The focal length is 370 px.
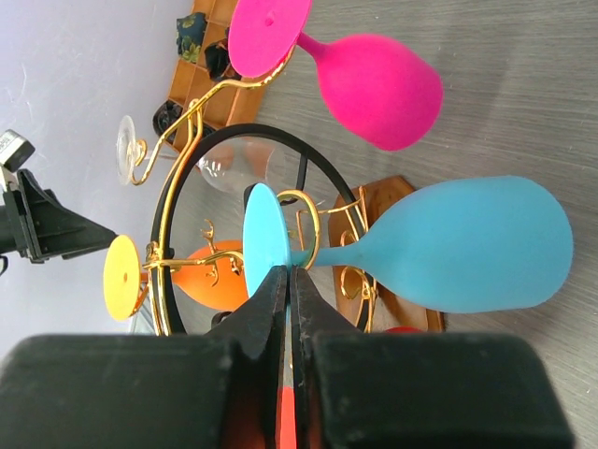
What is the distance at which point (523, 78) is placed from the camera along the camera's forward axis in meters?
0.35

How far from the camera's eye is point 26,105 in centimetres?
65.9

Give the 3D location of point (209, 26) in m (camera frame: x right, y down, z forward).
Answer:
(-0.157, -0.377, 0.681)

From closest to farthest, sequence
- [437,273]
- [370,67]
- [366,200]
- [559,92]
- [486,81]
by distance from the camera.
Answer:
[437,273], [370,67], [559,92], [486,81], [366,200]

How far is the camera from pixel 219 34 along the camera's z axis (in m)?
0.66

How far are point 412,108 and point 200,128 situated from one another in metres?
0.17

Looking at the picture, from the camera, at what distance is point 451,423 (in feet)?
0.10

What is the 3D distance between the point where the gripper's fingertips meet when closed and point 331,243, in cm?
35.3

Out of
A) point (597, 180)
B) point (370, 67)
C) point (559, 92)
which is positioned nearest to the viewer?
point (370, 67)

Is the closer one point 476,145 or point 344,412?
point 344,412

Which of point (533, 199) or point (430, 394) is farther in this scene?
point (533, 199)

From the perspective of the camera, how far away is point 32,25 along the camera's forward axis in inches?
24.46

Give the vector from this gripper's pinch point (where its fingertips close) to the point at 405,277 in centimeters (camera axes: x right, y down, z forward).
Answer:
(5.8, 0.7, 3.6)

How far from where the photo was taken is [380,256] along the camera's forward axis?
18.6cm

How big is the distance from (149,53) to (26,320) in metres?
0.64

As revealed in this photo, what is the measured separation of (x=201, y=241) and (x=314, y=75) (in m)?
0.39

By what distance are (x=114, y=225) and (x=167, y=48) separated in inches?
16.21

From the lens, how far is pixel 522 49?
1.160 ft

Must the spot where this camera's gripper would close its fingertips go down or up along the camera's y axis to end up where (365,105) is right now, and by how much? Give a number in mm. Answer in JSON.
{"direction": "up", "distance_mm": 114}

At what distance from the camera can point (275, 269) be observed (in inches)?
5.34

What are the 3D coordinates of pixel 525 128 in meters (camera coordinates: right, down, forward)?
(0.222, -0.096, 0.349)

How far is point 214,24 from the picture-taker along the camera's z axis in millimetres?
672

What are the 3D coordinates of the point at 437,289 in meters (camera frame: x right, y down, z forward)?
(0.072, 0.031, 0.184)

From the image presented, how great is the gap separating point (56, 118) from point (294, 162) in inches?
19.27

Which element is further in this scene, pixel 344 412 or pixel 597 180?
pixel 597 180

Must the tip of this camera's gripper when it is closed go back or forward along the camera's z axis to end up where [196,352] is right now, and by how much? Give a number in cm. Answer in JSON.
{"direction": "back", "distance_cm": 11.6}

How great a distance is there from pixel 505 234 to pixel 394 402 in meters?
0.18
